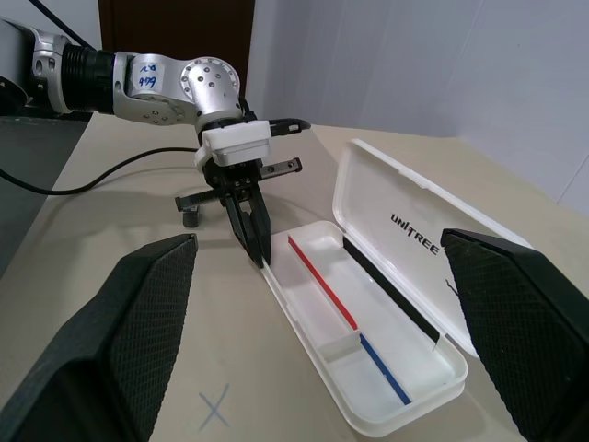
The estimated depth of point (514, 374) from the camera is three inches.
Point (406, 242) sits twelve inches from the camera.
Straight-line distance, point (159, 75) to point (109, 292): twelve inches.
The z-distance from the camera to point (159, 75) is thirteen inches.
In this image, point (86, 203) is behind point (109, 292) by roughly twelve inches.
